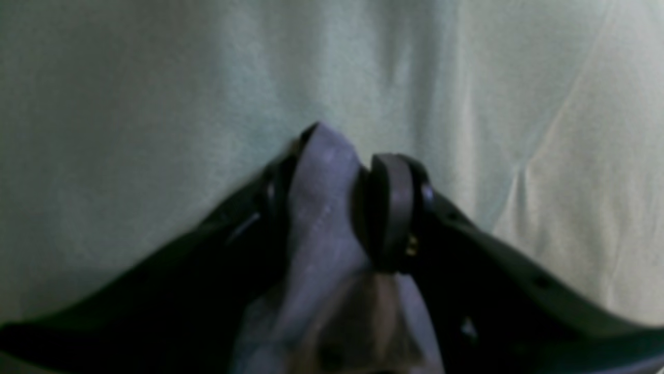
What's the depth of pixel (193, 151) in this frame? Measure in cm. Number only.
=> 10.7
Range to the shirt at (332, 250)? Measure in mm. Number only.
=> 101
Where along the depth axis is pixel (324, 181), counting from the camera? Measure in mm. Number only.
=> 100
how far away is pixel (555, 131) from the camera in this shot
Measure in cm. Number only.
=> 14.8
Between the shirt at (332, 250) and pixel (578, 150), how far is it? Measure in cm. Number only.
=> 15.2
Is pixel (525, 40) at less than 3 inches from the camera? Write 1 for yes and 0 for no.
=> 0
